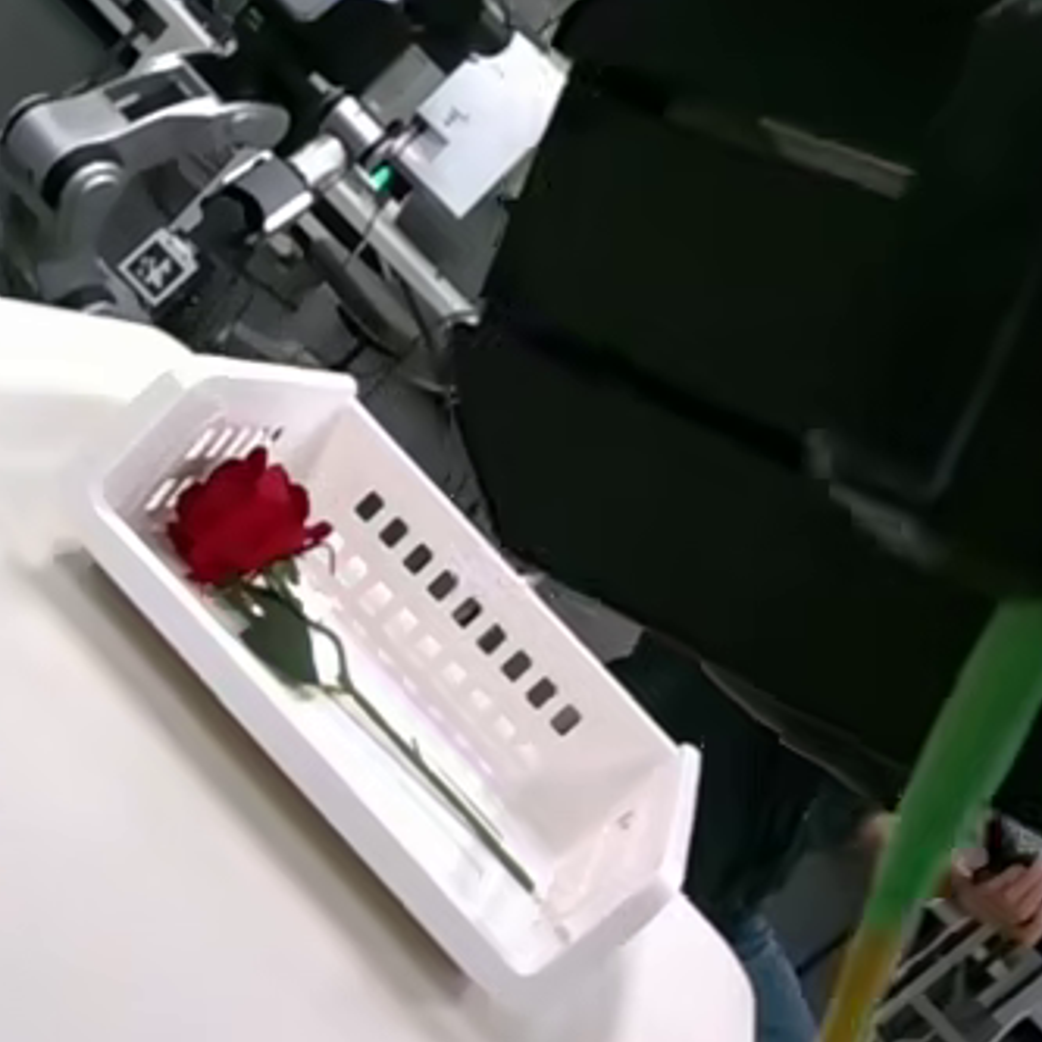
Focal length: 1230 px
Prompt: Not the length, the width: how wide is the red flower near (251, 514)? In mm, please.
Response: The red flower near (251, 514) is roughly 79 mm across.

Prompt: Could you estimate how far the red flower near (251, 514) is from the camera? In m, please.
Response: Seen from the camera, the red flower near (251, 514) lies at a depth of 0.693 m.

